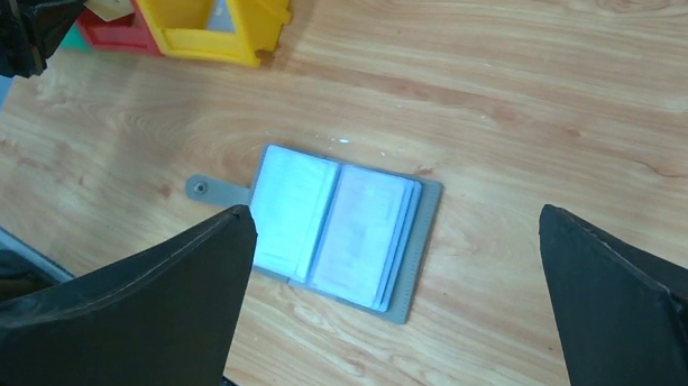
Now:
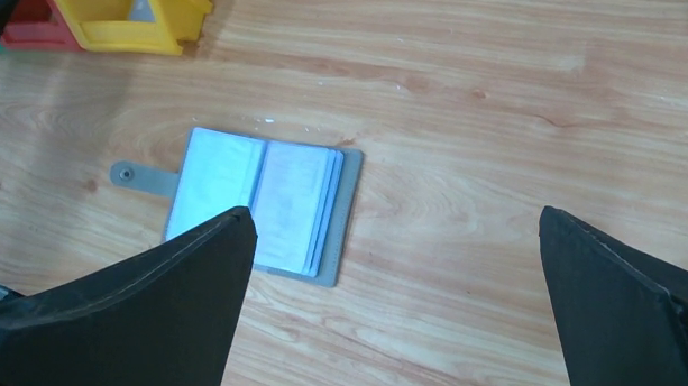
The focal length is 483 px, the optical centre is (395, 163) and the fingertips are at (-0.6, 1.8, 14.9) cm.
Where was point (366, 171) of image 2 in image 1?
[444, 204]
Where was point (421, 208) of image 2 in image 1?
[502, 251]
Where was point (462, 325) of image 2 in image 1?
[542, 384]
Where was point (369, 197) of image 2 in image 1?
[446, 233]
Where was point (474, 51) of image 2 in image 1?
[570, 83]
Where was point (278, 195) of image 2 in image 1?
[351, 222]
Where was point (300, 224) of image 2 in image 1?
[372, 255]
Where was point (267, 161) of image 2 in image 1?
[341, 185]
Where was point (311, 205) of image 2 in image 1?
[385, 236]
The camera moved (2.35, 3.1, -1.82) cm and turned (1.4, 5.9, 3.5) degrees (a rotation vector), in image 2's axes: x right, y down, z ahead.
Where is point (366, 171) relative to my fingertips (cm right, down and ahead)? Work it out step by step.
Same point in image 1: (444, 204)
Lens distortion: small
Corrected for the turn = (444, 204) rotated by (-1.4, -5.9, -3.5) degrees = (397, 214)
Parallax in y = 214 − 171 = 43 px
Pixels from centre = 214 − 163 = 51 px
Depth = (focal length × move down − pixels from centre × move ahead) / parallax = (483 × 3.1 − 51 × (-1.82)) / 43 = (1497.3 − (-92.82)) / 43 = 1590.12 / 43 = 37.0 cm
Right of the camera = (x − centre x) × depth / focal length = (366 − 395) × 37.0 / 483 = -2.2 cm
Down from the camera = (y − centre y) × depth / focal length = (171 − 163) × 37.0 / 483 = 0.6 cm
Offset = (right, down, depth) − fingertips = (-2.2, 0.6, 37.0) − (-0.6, 1.8, 14.9) = (-1.6, -1.2, 22.1) cm
Between the fingers? no
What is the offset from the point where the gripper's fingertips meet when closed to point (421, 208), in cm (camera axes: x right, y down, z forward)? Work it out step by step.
Same point in image 1: (502, 251)
Lens distortion: small
Corrected for the turn = (502, 251) rotated by (-1.4, -5.9, -3.5) degrees = (457, 256)
Parallax in y = 256 − 208 = 48 px
Pixels from centre = 256 − 163 = 93 px
Depth = (focal length × move down − pixels from centre × move ahead) / parallax = (483 × 3.1 − 93 × (-1.82)) / 48 = (1497.3 − (-169.26)) / 48 = 1666.56 / 48 = 34.7 cm
Right of the camera = (x − centre x) × depth / focal length = (421 − 395) × 34.7 / 483 = 1.9 cm
Down from the camera = (y − centre y) × depth / focal length = (208 − 163) × 34.7 / 483 = 3.2 cm
Offset = (right, down, depth) − fingertips = (1.9, 3.2, 34.7) − (-0.6, 1.8, 14.9) = (2.5, 1.4, 19.8) cm
Between the fingers? no
